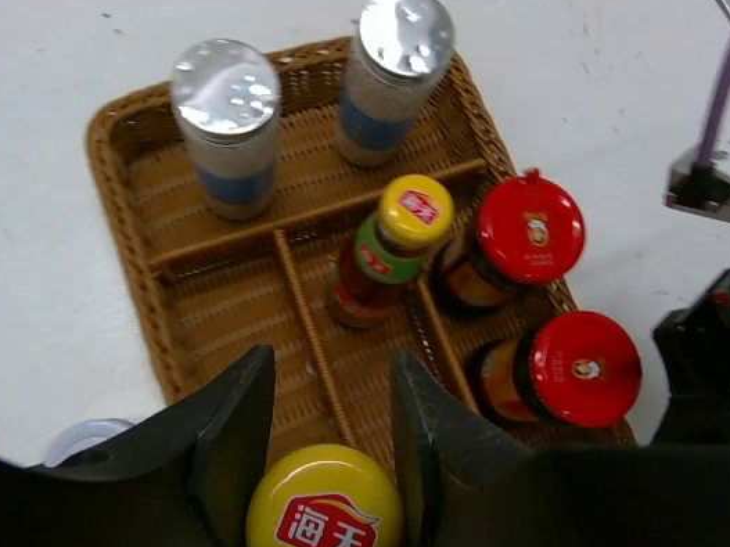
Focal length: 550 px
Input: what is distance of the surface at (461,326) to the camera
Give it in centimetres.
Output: The camera is 44.3 centimeters from the surface at (461,326).
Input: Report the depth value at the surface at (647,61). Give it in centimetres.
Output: The camera is 55.7 centimeters from the surface at (647,61).
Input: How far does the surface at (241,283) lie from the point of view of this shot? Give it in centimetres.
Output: Approximately 42.0 centimeters.
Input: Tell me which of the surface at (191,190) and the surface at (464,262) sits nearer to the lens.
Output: The surface at (464,262).
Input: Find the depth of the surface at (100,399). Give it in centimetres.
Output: Estimated at 38.4 centimeters.
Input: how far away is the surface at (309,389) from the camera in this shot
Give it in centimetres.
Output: 40.8 centimeters or so.
